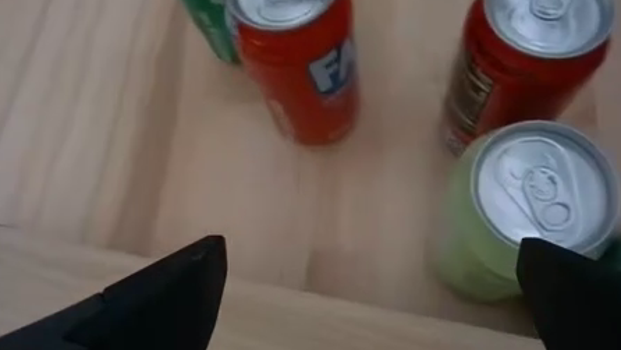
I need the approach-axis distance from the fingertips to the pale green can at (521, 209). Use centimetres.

5.9 cm

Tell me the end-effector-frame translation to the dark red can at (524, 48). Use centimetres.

right by 6.9 cm / up by 4.4 cm / forward by 10.2 cm

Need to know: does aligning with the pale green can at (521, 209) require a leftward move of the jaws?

no

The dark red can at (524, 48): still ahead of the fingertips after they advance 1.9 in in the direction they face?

yes

